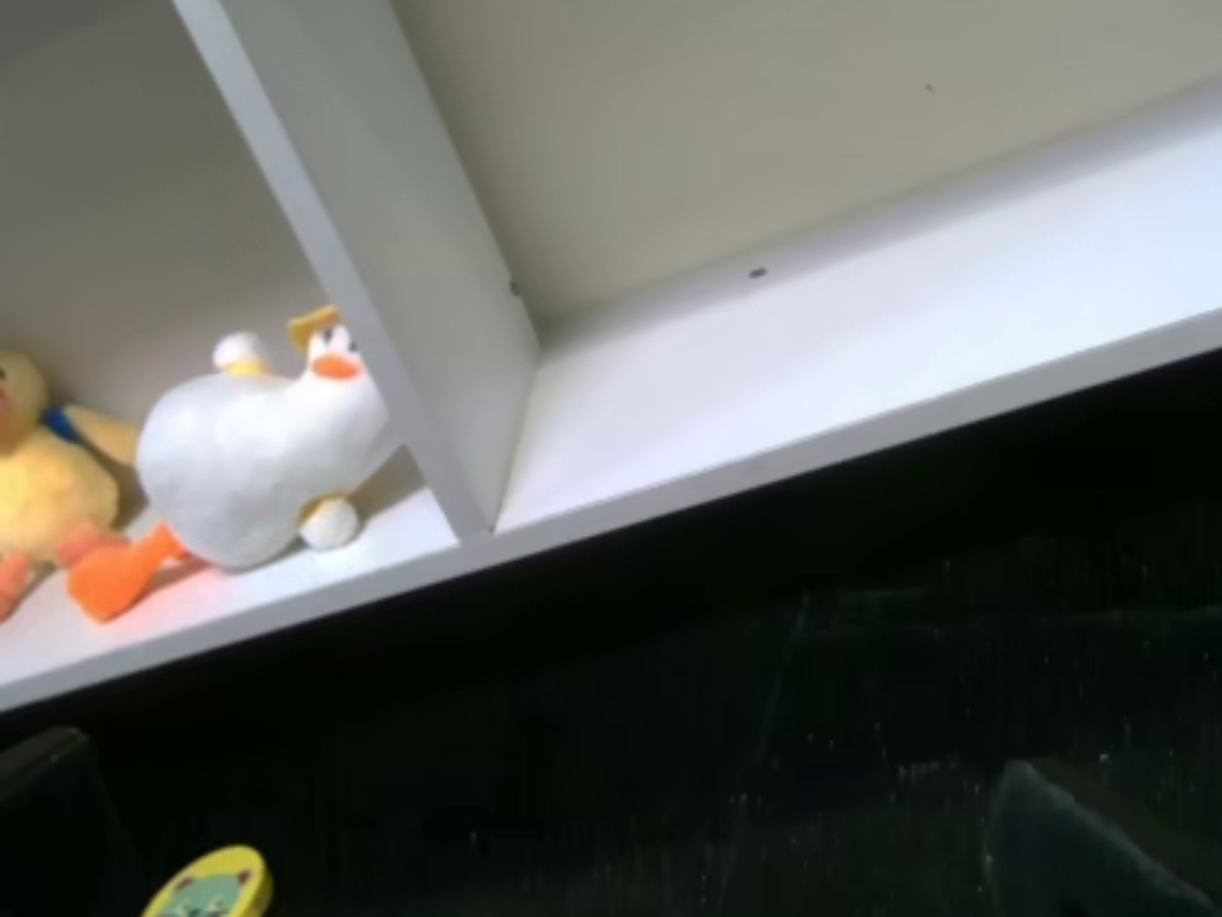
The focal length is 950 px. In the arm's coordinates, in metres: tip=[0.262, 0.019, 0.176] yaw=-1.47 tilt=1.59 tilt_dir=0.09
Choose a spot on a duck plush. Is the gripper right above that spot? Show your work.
Duck plush: at (262, 445)
Spot straight below the gripper: below the image
Gap right in the image ~ -0.138 m
Gap up in the image ~ 0.240 m
Image right, in the arm's axes = (cos(yaw), sin(yaw)) = (cos(-1.47), sin(-1.47)) = (0.101, -0.995)
Image up, in the arm's axes = (-sin(yaw), cos(yaw)) = (0.995, 0.101)
Move = gap right * image right + gap up * image up = -0.138 * (0.101, -0.995) + 0.240 * (0.995, 0.101) = (0.225, 0.162) m
New position = tip + move = (0.262, 0.019) + (0.225, 0.162) = (0.487, 0.181) m
Length of the move = sqrt(0.225**2 + 0.162**2) = 0.277 m
Lined up (within 0.02 m)? 0.277 >= 0.02, so no
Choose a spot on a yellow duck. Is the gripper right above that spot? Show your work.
Yellow duck: at (30, 483)
Spot straight below the gripper: below the image
Gap right in the image ~ -0.296 m
Gap up in the image ~ 0.322 m
Image right, in the arm's axes = (cos(yaw), sin(yaw)) = (cos(-1.47), sin(-1.47)) = (0.101, -0.995)
Image up, in the arm's axes = (-sin(yaw), cos(yaw)) = (0.995, 0.101)
Move = gap right * image right + gap up * image up = -0.296 * (0.101, -0.995) + 0.322 * (0.995, 0.101) = (0.290, 0.327) m
New position = tip + move = (0.262, 0.019) + (0.290, 0.327) = (0.552, 0.346) m
Length of the move = sqrt(0.290**2 + 0.327**2) = 0.437 m
Lined up (within 0.02 m)? 0.437 >= 0.02, so no
